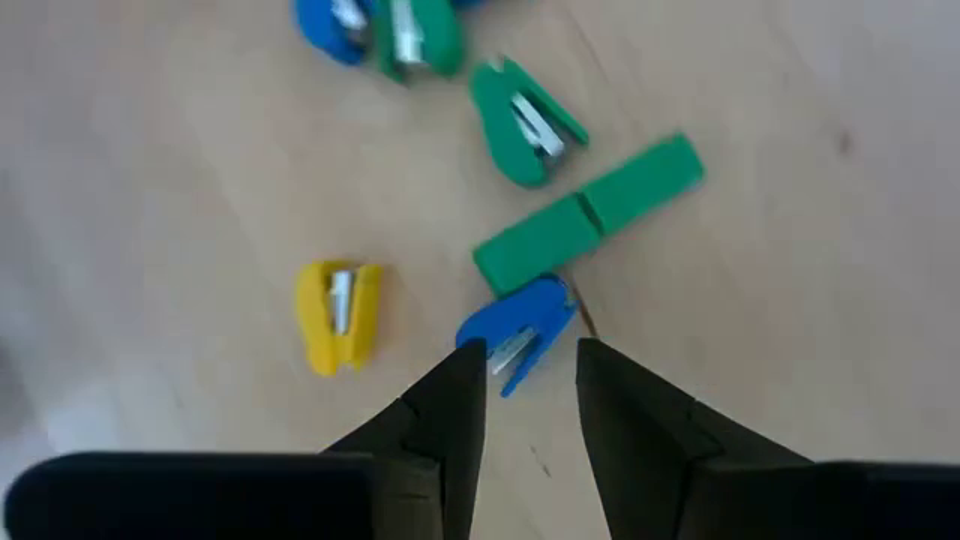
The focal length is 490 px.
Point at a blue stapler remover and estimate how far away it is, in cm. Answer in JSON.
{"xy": [518, 330], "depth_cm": 15.4}
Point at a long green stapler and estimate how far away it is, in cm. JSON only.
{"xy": [587, 215], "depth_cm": 15.5}
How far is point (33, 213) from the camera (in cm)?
21.3
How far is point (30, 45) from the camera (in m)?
0.208
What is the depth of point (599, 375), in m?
0.088
